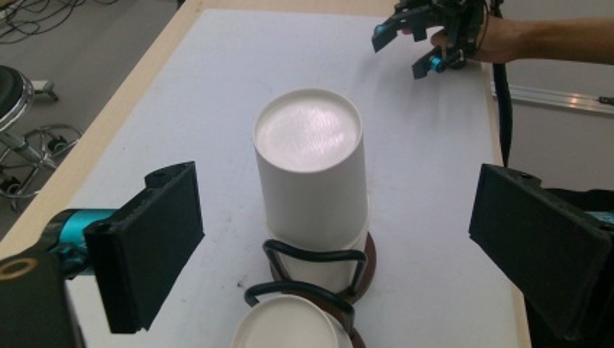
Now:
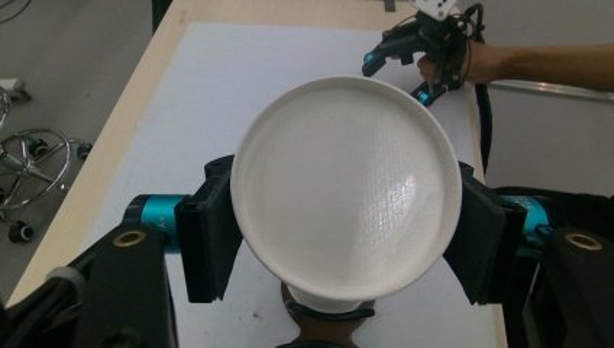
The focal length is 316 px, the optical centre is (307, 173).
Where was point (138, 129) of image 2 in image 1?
[141, 100]
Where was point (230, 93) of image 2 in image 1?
[237, 70]
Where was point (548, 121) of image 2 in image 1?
[573, 137]
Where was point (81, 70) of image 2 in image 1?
[107, 74]
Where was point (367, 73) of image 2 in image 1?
[377, 44]
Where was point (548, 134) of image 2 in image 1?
[574, 151]
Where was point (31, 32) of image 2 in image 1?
[66, 41]
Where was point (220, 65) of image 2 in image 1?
[230, 46]
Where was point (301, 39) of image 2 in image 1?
[313, 24]
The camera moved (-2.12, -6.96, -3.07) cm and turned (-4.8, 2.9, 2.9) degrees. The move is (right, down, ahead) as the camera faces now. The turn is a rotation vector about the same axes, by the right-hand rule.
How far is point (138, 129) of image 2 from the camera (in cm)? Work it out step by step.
Match in image 1: (141, 100)
Lens distortion: small
Without the rotation = (141, 100) rotated by (4.8, -2.9, -2.9) degrees = (112, 78)
Shift in y = 78 - 129 = -51 px
Pixels from centre = 78 - 173 = -95 px
Depth = (focal length · move down - pixels from centre · move ahead) / shift = (316 · (-6.96) - (-95) · (-3.07)) / (-51) = (-2199.36 - 291.65) / (-51) = -2491.01 / (-51) = 48.8 cm
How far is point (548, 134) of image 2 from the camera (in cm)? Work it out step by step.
Match in image 1: (574, 151)
Lens distortion: small
Without the rotation = (574, 151) rotated by (4.8, -2.9, -2.9) degrees = (548, 113)
Shift in y = 113 - 134 = -21 px
Pixels from centre = 113 - 173 = -60 px
Depth = (focal length · move down - pixels from centre · move ahead) / shift = (316 · (-6.96) - (-60) · (-3.07)) / (-21) = (-2199.36 - 184.2) / (-21) = -2383.56 / (-21) = 113.5 cm
